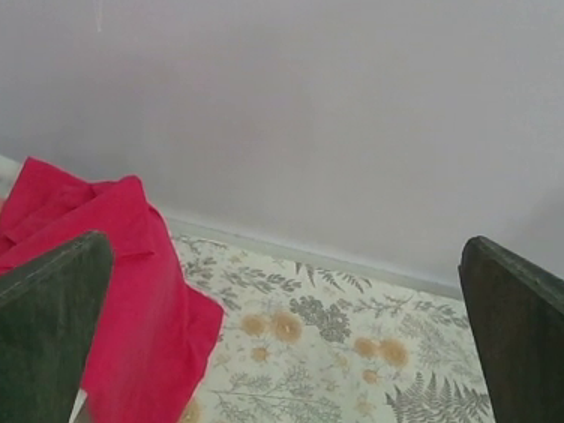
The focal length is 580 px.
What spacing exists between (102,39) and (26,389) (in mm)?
548

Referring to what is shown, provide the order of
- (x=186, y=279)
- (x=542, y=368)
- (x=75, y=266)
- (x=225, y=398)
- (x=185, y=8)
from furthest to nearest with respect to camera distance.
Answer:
(x=186, y=279) → (x=225, y=398) → (x=185, y=8) → (x=75, y=266) → (x=542, y=368)

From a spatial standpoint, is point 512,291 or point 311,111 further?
point 311,111

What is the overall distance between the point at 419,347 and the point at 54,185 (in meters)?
0.494

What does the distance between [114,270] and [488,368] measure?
0.453 m

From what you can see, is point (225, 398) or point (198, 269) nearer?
point (225, 398)

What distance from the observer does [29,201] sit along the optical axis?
1.878ft

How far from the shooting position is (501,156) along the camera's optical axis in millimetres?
715

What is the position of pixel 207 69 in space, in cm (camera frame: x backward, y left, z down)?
(-62.2, 8.0, -15.3)

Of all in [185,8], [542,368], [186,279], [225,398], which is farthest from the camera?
[186,279]

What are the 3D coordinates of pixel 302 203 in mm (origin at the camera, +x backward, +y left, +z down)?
(-768, -26, -12)

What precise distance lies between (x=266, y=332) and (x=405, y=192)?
252 mm

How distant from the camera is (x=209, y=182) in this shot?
73.9 cm

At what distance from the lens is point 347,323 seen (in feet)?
2.485

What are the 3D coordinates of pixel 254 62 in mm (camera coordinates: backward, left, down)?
(-616, 30, -160)

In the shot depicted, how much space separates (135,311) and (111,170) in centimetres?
25.5

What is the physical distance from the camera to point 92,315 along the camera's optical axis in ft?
0.463

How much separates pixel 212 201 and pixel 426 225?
0.295m

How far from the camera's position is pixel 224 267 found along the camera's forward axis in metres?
0.748

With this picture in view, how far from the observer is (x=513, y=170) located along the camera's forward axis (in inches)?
28.80

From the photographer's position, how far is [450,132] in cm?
68.8

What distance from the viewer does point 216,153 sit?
0.706 metres

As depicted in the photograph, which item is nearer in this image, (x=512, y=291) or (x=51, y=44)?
(x=512, y=291)
